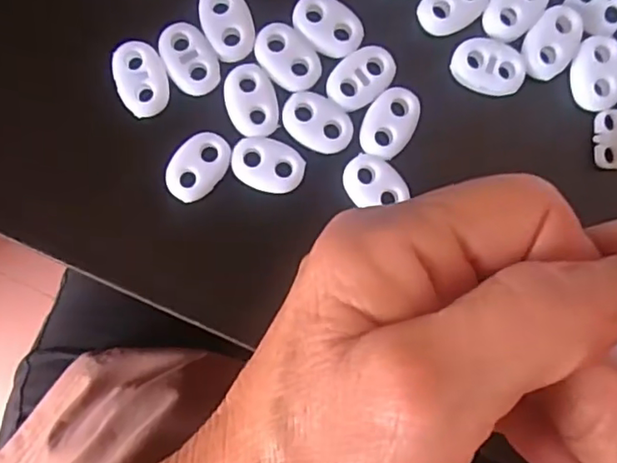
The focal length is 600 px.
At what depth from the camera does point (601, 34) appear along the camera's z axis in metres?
0.199

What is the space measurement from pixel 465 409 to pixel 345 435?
21 millimetres

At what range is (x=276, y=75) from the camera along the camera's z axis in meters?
0.187

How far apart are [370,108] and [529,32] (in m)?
0.055

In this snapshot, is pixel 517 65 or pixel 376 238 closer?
pixel 376 238

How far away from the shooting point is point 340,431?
4.22 inches

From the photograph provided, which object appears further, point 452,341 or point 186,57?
point 186,57

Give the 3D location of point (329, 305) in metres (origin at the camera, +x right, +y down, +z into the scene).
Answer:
(0.004, 0.015, 0.121)

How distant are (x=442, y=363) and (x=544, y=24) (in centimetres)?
13.3

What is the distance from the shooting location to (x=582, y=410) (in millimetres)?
129

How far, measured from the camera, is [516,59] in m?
0.193

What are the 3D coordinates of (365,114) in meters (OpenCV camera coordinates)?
(0.018, -0.036, 0.190)

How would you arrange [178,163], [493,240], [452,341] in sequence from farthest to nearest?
[178,163] → [493,240] → [452,341]

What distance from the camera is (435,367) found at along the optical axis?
0.106 metres

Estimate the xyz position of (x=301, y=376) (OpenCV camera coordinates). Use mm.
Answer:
(-1, 29, 117)

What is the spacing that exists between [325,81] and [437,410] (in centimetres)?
11.7

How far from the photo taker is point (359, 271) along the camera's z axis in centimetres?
12.2

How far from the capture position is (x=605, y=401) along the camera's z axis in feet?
0.419

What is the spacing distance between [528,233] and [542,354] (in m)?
0.032

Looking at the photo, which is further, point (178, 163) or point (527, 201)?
point (178, 163)

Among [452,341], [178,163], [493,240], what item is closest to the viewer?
[452,341]

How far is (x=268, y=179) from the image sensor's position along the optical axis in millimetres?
184
